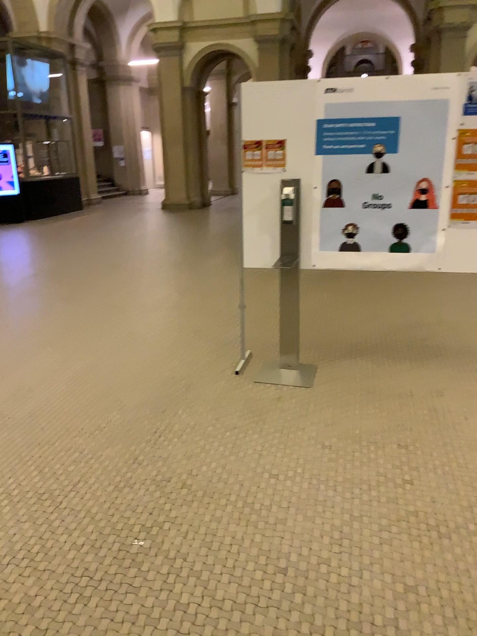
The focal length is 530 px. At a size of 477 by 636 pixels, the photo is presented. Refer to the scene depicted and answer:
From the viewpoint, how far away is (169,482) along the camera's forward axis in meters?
2.51

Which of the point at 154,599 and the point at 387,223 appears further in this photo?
the point at 387,223

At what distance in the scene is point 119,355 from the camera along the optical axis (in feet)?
13.4

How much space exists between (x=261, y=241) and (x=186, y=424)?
4.46 feet

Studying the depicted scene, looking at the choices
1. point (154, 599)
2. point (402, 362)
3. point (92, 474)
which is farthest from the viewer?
point (402, 362)

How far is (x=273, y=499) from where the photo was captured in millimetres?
2369

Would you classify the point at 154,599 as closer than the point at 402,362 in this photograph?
Yes

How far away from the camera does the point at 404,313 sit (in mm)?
4668

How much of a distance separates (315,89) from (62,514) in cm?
278

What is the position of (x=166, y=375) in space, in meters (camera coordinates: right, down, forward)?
(-0.50, 0.45, 3.71)

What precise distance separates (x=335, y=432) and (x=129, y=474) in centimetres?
114

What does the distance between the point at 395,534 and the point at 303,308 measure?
9.38 feet

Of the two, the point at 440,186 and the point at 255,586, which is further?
the point at 440,186

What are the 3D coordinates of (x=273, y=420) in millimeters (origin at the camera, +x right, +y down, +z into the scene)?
(210, 638, 3090)

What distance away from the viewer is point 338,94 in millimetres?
3275

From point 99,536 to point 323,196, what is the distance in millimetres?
2401

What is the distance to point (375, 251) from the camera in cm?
347

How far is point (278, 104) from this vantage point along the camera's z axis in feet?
11.0

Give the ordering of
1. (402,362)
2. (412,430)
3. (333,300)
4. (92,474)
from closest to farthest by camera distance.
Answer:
(92,474) < (412,430) < (402,362) < (333,300)

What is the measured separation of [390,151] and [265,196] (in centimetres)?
83

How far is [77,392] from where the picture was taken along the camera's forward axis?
11.4 feet

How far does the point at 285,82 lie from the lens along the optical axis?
3.34 m

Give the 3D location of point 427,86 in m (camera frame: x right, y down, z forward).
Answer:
(1.14, -1.34, 3.15)
